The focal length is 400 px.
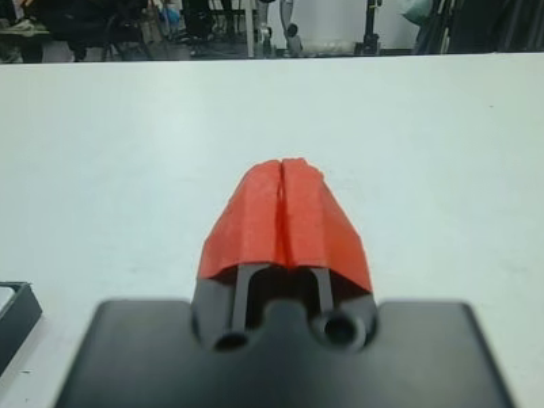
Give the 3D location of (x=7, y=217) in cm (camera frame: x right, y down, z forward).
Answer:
(-18.2, 0.9, 28.1)

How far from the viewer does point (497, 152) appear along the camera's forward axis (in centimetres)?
34.3

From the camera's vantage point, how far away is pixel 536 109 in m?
0.43

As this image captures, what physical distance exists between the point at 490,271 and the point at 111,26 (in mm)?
2872

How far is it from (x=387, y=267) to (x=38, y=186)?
269 mm

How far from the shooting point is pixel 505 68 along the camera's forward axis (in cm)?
59.0

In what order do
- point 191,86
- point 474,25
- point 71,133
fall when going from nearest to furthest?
point 71,133, point 191,86, point 474,25

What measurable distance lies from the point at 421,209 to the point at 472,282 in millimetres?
72

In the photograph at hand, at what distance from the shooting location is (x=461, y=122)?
406 millimetres

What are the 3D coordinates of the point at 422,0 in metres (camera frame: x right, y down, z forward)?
(1.043, -1.408, 2.789)

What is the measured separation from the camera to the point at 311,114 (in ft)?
1.46

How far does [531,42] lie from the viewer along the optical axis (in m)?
2.22

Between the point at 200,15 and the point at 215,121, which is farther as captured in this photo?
the point at 200,15

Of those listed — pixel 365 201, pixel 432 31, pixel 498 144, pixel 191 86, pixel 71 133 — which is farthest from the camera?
pixel 432 31

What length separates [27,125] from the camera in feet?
1.45

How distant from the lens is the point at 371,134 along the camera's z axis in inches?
15.14

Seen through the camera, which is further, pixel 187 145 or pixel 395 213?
pixel 187 145

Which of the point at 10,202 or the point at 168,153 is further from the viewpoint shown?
the point at 168,153

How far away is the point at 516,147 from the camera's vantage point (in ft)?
1.15

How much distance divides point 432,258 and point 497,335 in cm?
5.6

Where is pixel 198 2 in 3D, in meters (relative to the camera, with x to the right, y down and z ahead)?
(-0.674, -1.862, 3.754)

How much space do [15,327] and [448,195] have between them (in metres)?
0.27

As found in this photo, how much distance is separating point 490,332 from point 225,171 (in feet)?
0.72
